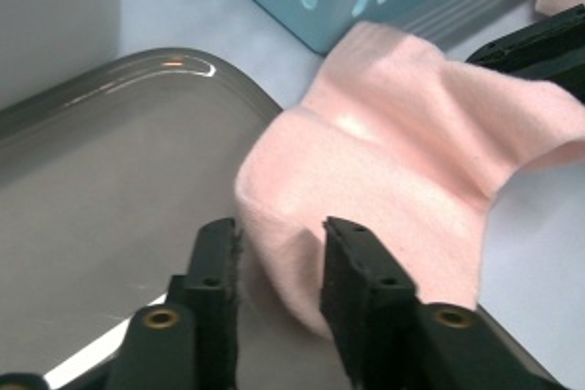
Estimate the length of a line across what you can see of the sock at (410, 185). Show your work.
Real span ≈ 7.9 cm
Endpoints: (306, 95), (481, 246)
Span in the image = √((481 − 306)² + (246 − 95)²) = 231 px
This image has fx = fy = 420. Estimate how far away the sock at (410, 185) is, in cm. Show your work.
Distance = focal length × real span / span in the image = 420 × 7.9 / 231 = 14.4 cm
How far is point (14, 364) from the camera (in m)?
0.109
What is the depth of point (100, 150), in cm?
14.1
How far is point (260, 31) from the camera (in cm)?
17.8
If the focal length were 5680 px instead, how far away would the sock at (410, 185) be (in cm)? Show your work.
Distance = focal length × real span / span in the image = 5680 × 7.9 / 231 = 194.3 cm
